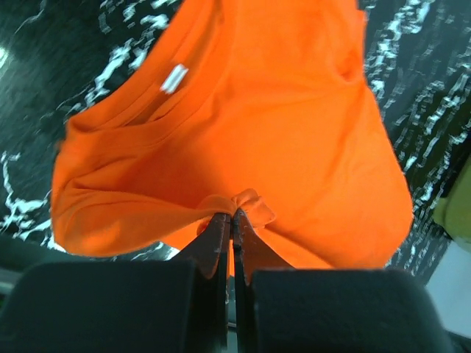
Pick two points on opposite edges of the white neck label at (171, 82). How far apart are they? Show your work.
True size ≈ 3.0 cm
Endpoints: (165, 92), (183, 66)
Size in pixels = √((183 − 165)² + (92 − 66)²) = 32 px
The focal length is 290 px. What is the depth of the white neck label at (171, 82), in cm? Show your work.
Distance from the camera = focal length × true size / size in pixels = 290 × 3.0 / 32 = 27.2 cm
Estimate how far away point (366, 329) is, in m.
0.03
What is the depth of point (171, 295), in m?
0.03
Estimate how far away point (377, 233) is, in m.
0.51
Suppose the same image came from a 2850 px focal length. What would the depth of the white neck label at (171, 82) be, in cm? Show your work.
Distance from the camera = focal length × true size / size in pixels = 2850 × 3.0 / 32 = 267.2 cm
